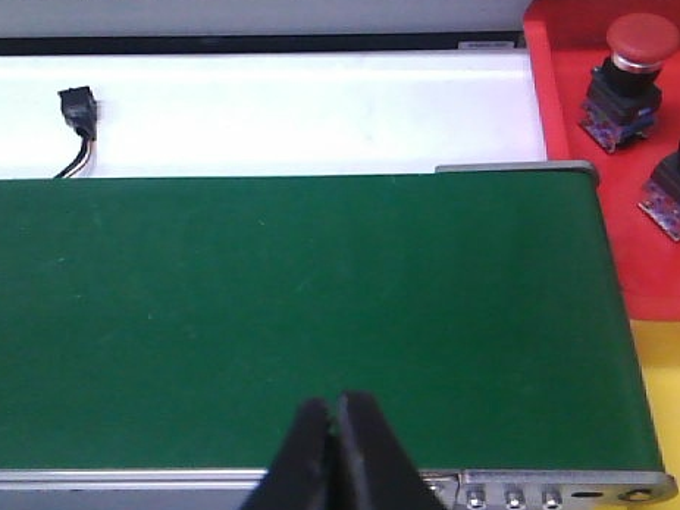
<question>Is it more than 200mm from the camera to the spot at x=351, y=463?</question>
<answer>no</answer>
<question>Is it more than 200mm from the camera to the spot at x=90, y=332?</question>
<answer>yes</answer>
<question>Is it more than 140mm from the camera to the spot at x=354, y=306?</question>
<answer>yes</answer>
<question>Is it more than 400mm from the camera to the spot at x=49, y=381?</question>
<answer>no</answer>
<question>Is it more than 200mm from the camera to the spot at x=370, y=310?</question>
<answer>yes</answer>
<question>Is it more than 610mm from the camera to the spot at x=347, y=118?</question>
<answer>no</answer>
